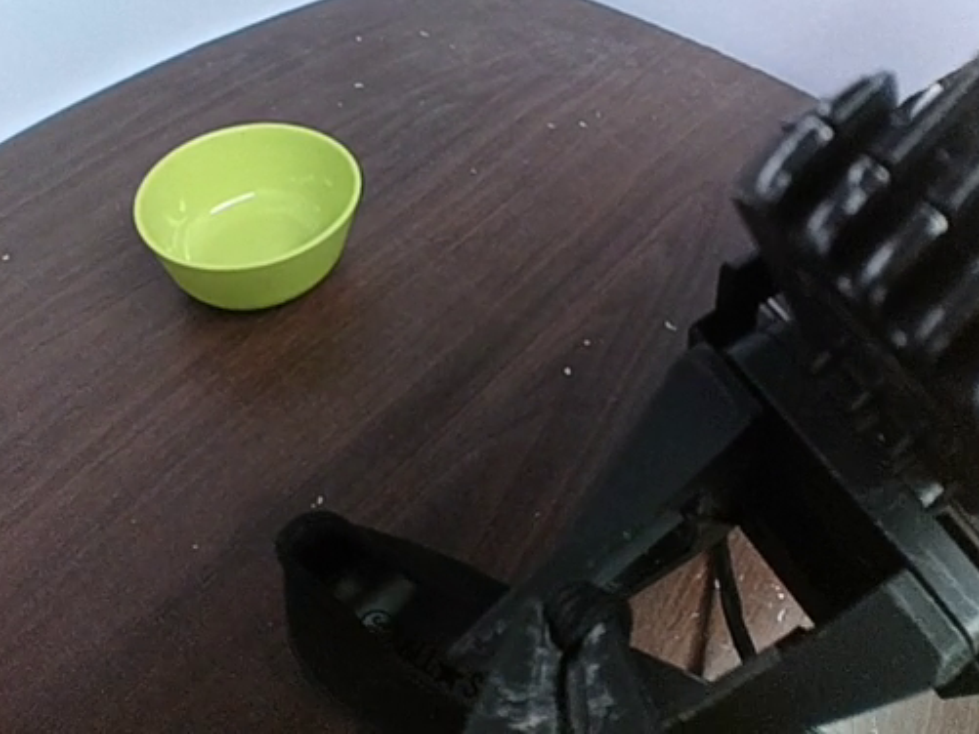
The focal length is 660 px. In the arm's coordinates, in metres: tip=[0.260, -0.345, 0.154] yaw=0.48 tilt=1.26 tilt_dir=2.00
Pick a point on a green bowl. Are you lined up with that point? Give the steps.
Green bowl: at (247, 211)
Where the gripper would land, going straight down: below the image
Gap right in the image ≈ -0.155 m
Gap up in the image ≈ 0.236 m
Image right, in the arm's axes = (cos(yaw), sin(yaw)) = (cos(0.48), sin(0.48)) = (0.887, 0.462)
Image up, in the arm's axes = (-sin(yaw), cos(yaw)) = (-0.462, 0.887)
Move = gap right × image right + gap up × image up = -0.155 × (0.887, 0.462) + 0.236 × (-0.462, 0.887) = (-0.247, 0.138) m
New position = tip + move = (0.260, -0.345) + (-0.247, 0.138) = (0.013, -0.207) m
Distance to move = √((-0.247)² + 0.138²) = 0.283 m
Lined up (within 0.02 m)? 0.283 ≥ 0.02, so no
